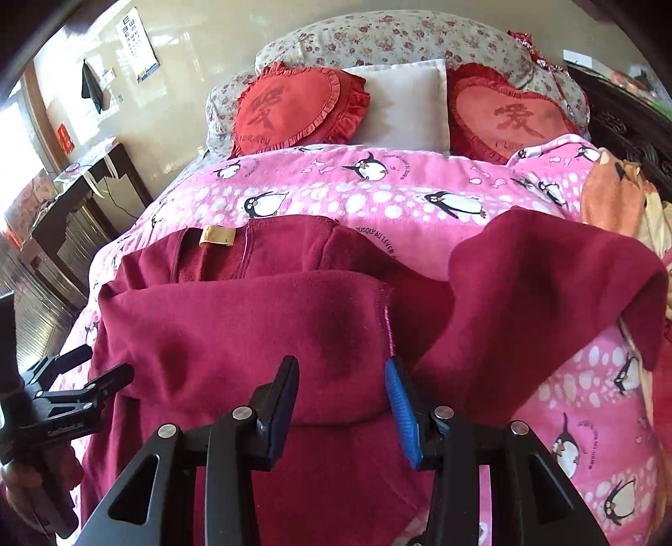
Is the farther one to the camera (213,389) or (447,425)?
(213,389)

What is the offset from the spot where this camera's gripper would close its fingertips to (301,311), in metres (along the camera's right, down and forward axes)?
(-0.024, -0.028, 0.031)

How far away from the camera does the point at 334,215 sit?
217mm

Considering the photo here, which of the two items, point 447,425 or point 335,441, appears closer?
point 447,425

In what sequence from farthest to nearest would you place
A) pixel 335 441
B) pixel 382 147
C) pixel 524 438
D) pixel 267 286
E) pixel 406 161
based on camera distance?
pixel 382 147 → pixel 406 161 → pixel 267 286 → pixel 335 441 → pixel 524 438

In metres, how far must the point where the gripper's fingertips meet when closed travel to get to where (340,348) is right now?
0.02

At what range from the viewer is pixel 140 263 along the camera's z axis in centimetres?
24.5

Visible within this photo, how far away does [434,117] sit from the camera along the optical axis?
488 mm

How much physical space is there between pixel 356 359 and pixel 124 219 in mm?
2302

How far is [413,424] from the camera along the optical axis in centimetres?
7.3

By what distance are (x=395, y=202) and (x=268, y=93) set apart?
57.7 cm

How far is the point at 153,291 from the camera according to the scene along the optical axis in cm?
21.6

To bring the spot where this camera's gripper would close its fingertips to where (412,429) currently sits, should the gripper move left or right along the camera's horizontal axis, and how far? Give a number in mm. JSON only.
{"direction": "right", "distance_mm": 23}

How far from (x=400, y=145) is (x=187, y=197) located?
45.4cm

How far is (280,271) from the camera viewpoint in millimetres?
190

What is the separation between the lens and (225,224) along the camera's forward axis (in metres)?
0.25

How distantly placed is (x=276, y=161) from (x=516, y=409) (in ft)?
1.20

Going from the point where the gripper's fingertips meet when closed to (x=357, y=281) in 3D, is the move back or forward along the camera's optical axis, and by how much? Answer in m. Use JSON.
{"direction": "forward", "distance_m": 0.030}

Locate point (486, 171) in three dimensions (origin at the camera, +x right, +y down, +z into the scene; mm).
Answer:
(166, -142, 230)

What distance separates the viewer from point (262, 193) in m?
0.27

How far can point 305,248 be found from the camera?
181mm

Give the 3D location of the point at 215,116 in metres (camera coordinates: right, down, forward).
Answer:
(-0.420, -0.621, 0.650)

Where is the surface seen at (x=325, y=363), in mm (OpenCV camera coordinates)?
(-7, 38, 148)

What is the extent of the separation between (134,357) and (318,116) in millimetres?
552

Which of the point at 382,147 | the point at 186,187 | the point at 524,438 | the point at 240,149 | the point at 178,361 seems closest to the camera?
the point at 524,438

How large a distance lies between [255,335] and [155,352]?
0.12m

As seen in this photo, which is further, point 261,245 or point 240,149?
point 240,149
